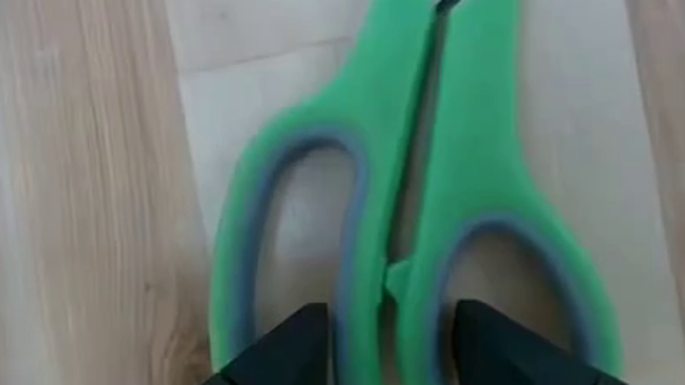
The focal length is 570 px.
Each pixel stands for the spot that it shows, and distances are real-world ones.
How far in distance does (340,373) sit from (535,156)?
5.6cm

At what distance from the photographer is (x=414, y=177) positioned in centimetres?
11.0

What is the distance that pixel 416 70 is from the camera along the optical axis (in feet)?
0.349

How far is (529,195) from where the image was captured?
10.3cm

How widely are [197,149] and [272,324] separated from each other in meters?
0.039

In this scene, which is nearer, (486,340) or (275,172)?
(486,340)

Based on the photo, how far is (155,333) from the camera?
0.116 metres

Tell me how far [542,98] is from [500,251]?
0.098 feet

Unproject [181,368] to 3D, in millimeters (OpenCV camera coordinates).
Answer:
(-34, 37, 116)

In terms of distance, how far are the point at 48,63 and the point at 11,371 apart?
0.219 ft

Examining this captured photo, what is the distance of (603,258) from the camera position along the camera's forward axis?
10.6 cm

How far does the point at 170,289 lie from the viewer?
116mm

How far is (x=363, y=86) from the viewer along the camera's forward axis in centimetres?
10.8

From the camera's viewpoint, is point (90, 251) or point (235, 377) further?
point (90, 251)

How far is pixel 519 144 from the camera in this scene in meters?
0.109

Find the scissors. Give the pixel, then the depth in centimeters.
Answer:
(465, 156), 10.4 centimeters

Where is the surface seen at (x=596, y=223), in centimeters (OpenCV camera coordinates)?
(4.8, 0.6, 10.7)
